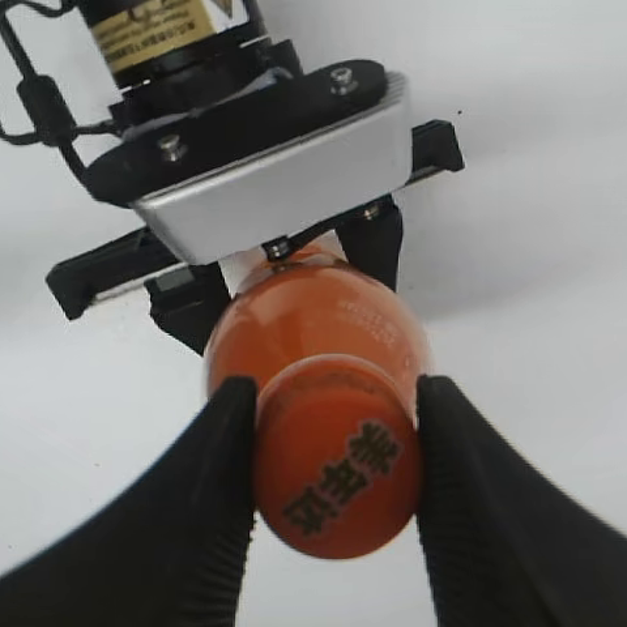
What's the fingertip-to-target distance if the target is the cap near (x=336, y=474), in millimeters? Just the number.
19

